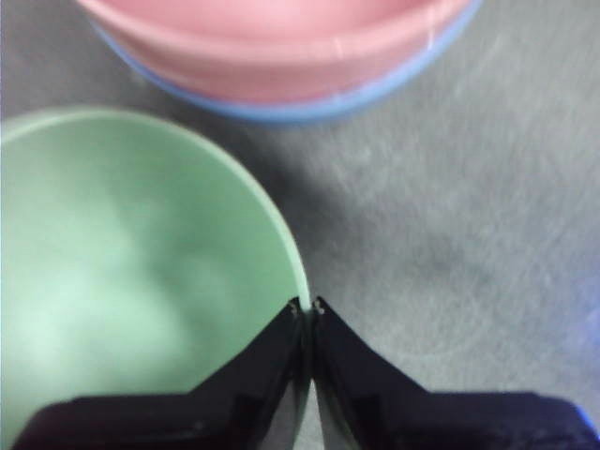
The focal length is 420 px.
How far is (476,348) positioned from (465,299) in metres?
0.023

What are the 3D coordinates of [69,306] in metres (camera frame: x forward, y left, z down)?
(0.171, 0.095, 0.032)

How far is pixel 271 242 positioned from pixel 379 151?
0.302 ft

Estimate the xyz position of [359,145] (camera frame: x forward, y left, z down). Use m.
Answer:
(0.215, -0.026, -0.040)

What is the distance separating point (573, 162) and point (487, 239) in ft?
0.181

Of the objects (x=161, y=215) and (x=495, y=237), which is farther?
(x=495, y=237)

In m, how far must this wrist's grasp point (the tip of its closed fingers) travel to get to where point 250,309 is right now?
0.045

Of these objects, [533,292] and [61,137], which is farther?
[533,292]

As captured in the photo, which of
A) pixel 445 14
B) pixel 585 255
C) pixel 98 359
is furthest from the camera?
pixel 585 255

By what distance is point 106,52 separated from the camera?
9.21 inches

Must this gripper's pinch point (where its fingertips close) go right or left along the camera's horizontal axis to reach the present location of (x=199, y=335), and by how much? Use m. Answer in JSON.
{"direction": "left", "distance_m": 0.046}

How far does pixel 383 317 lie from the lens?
205 mm

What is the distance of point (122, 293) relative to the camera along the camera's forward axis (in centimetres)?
17.9

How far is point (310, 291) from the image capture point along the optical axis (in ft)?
0.687

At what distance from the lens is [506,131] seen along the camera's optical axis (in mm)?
209

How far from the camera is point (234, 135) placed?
0.727 ft

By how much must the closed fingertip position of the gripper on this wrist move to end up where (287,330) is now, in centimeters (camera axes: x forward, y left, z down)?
(-2.6, 0.5, -0.1)

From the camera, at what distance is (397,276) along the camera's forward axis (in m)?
0.206

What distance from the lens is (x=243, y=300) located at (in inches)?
6.86

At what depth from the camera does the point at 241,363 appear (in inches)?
3.58

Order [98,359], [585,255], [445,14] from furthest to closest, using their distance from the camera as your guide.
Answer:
[585,255]
[98,359]
[445,14]

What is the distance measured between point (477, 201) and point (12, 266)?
20.0 cm

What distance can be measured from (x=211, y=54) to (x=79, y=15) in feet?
0.561

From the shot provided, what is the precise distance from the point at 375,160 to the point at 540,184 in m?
0.079

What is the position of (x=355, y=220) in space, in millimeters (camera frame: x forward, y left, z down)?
(211, -24, -2)

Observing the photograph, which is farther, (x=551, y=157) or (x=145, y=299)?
(x=551, y=157)

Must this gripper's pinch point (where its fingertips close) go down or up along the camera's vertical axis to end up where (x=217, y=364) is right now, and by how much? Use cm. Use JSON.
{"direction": "down", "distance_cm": 3.1}
